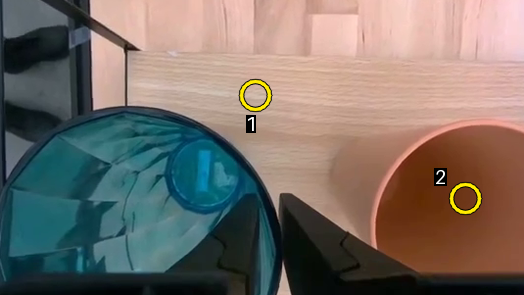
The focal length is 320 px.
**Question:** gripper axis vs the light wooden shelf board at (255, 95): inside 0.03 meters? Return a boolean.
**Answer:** true

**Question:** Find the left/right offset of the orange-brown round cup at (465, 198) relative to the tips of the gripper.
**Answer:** The lateral offset of the orange-brown round cup at (465, 198) from the gripper fingertips is 0.120 meters to the right.

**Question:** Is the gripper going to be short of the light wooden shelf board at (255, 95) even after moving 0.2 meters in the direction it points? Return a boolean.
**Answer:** false

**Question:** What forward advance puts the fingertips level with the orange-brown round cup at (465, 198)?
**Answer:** The approach-axis offset between the TCP and the orange-brown round cup at (465, 198) is 0.068 meters.

